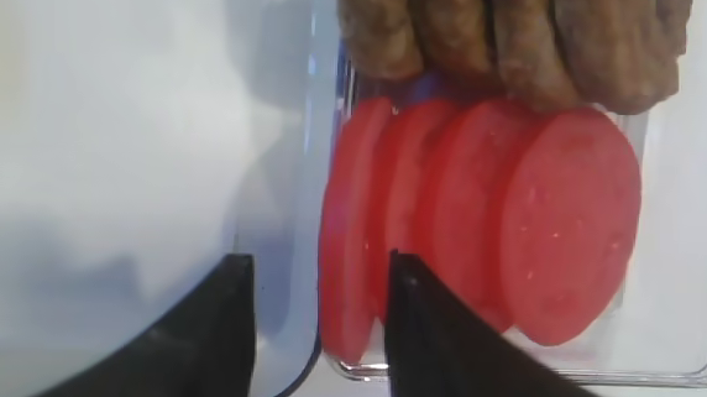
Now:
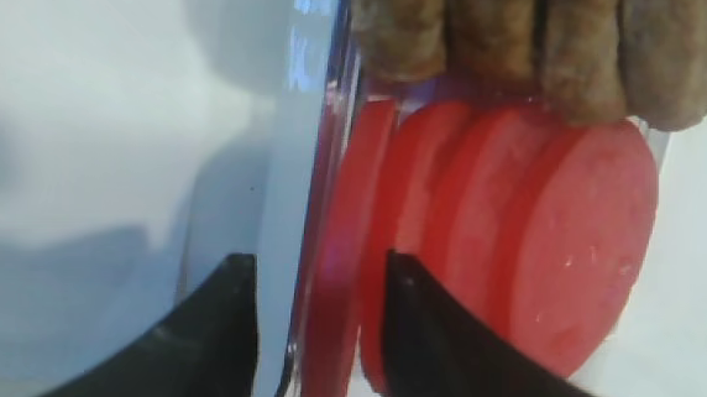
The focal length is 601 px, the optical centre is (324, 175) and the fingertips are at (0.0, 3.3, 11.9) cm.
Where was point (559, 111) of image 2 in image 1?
[520, 98]
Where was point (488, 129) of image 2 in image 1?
[464, 116]
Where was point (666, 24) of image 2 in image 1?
[588, 18]
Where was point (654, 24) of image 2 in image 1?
[579, 19]
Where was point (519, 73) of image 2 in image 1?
[480, 68]
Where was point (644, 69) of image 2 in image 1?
[580, 56]
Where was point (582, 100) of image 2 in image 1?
[534, 85]
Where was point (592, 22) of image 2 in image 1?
[525, 21]
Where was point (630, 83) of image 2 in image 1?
[573, 69]
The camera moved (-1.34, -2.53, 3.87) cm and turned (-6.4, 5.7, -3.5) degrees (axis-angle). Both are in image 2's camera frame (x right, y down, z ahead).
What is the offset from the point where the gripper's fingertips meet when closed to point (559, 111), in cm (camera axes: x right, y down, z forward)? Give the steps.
Match in image 1: (520, 98)
Lens distortion: small
With the camera's turn undone = (520, 98) rotated by (6.4, -5.7, 3.5) degrees = (465, 42)
Disparity in x = 465 - 559 = -94 px
Pixels from centre = 465 - 324 = 141 px
Depth = (focal length * move right - pixels from centre * move ahead) / disparity = (601 * (-1.34) - 141 * 3.87) / (-94) = (-805.34 - 545.67) / (-94) = -1351.01 / (-94) = 14.4 cm
Right of the camera = (x - centre x) * depth / focal length = (559 - 324) * 14.4 / 601 = 5.6 cm
Down from the camera = (y - centre y) * depth / focal length = (111 - 175) * 14.4 / 601 = -1.5 cm
Offset = (right, down, depth) - fingertips = (5.6, -1.5, 14.4) - (0.0, 3.3, 11.9) = (5.6, -4.8, 2.5) cm
Between the fingers? no
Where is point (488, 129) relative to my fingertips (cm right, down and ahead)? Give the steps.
Match in image 1: (464, 116)
Lens distortion: small
With the camera's turn undone = (464, 116) rotated by (6.4, -5.7, 3.5) degrees = (409, 56)
Disparity in x = 409 - 488 = -79 px
Pixels from centre = 409 - 324 = 85 px
Depth = (focal length * move right - pixels from centre * move ahead) / disparity = (601 * (-1.34) - 85 * 3.87) / (-79) = (-805.34 - 328.95) / (-79) = -1134.29 / (-79) = 14.4 cm
Right of the camera = (x - centre x) * depth / focal length = (488 - 324) * 14.4 / 601 = 3.9 cm
Down from the camera = (y - centre y) * depth / focal length = (129 - 175) * 14.4 / 601 = -1.1 cm
Offset = (right, down, depth) - fingertips = (3.9, -1.1, 14.4) - (0.0, 3.3, 11.9) = (3.9, -4.4, 2.5) cm
Between the fingers? no
